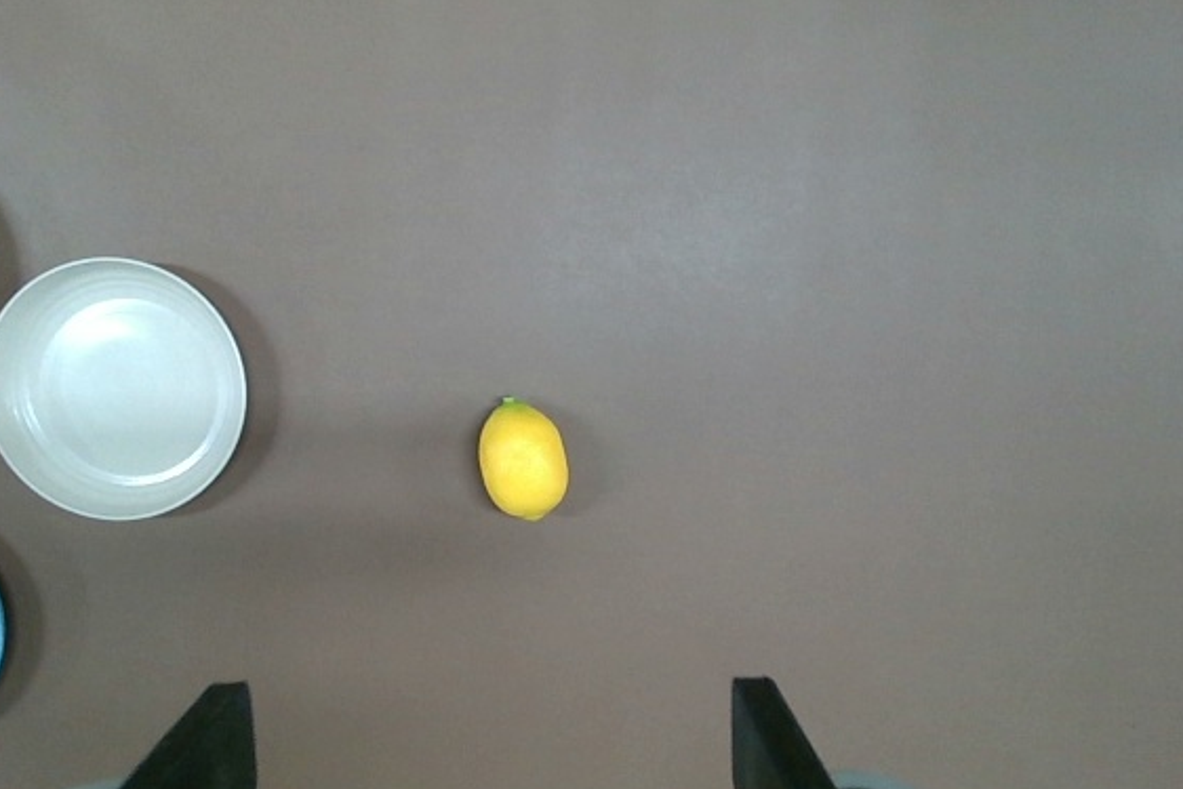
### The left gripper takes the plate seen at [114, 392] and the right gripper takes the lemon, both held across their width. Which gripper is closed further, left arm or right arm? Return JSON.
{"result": "right arm"}

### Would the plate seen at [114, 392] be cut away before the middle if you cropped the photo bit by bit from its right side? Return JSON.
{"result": "no"}

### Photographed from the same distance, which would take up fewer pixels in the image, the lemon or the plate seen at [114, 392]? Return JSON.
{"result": "the lemon"}

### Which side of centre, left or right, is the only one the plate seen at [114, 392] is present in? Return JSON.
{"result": "left"}

